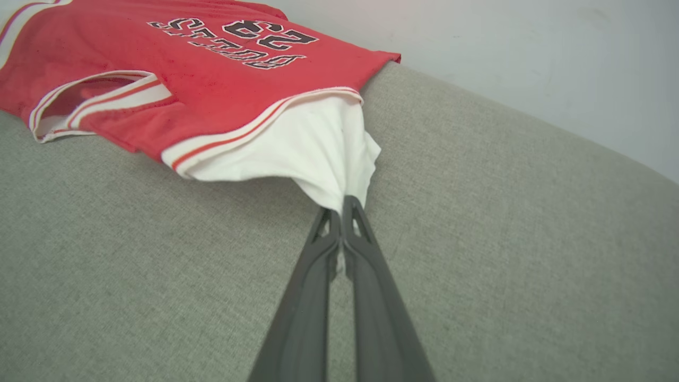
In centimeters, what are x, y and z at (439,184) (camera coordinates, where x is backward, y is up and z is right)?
(-20.8, 0.2, 8.2)

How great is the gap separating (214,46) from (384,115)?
0.639 feet

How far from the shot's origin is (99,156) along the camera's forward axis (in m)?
0.20

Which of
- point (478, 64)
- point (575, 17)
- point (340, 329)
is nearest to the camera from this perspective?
point (340, 329)

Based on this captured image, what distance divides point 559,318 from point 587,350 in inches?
0.93

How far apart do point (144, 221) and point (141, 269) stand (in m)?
0.03

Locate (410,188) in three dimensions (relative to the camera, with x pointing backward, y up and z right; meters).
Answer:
(-0.203, 0.000, 0.057)

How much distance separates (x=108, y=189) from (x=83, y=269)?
0.06 metres

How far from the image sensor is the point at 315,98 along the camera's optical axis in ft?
0.63

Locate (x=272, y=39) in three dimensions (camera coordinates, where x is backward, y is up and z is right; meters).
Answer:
(-0.308, 0.177, -0.078)

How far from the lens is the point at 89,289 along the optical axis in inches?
5.89

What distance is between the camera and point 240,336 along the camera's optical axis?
14.3 centimetres

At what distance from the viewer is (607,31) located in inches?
12.86

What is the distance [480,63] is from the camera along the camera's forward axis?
1.428ft

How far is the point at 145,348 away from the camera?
0.14m

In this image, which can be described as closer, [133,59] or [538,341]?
[538,341]

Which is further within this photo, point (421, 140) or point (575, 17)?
point (575, 17)

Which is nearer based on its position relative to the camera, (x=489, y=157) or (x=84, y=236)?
(x=84, y=236)

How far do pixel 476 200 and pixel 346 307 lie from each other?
0.13 metres

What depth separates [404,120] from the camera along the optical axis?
0.25m

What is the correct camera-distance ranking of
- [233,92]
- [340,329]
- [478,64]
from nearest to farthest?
[340,329]
[233,92]
[478,64]

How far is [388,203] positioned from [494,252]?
8.2cm

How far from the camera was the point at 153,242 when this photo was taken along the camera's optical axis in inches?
6.49
